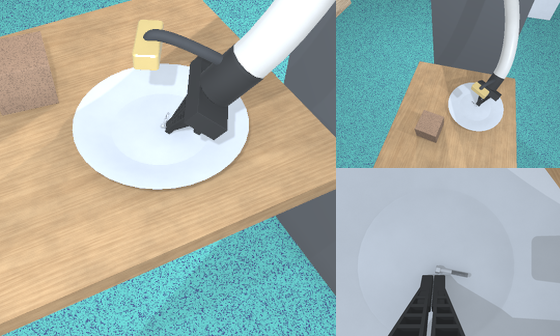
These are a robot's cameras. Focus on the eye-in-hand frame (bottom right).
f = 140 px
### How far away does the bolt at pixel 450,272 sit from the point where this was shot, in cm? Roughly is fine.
It's roughly 12 cm from the lens.

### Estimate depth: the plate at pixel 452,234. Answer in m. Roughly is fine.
About 0.13 m.

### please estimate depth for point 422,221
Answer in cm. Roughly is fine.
13 cm or so.

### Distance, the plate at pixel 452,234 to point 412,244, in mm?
approx 38 mm

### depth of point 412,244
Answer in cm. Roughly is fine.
Approximately 13 cm.

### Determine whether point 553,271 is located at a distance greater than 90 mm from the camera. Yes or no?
Yes

